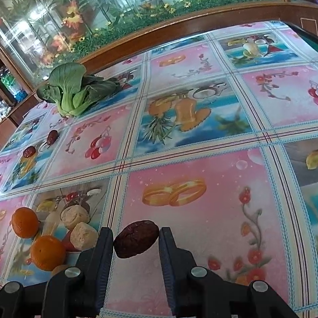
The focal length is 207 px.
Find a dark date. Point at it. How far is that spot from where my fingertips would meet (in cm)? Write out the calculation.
Where the fingertips would meet: at (136, 236), depth ~ 12.9 cm
Dark date: at (135, 243), depth ~ 11.8 cm
Ahead = object depth - fingertip depth = 11.8 - 12.9 = -1.1 cm
Right of the fingertips ~ -0.1 cm
Down from the fingertips ~ 0.1 cm
Total distance = sqrt(ahead**2 + right**2 + down**2) = sqrt((-1.1)**2 + (-0.1)**2 + 0.1**2) = 1.1 cm
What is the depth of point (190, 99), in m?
0.242
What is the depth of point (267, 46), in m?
0.250
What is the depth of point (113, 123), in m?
0.287
